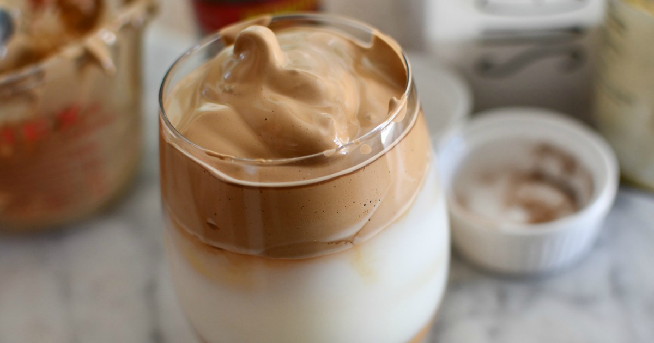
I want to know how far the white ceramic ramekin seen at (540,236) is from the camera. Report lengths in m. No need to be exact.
About 0.32 metres.
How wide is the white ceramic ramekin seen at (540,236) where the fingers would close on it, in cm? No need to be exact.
About 6 centimetres.
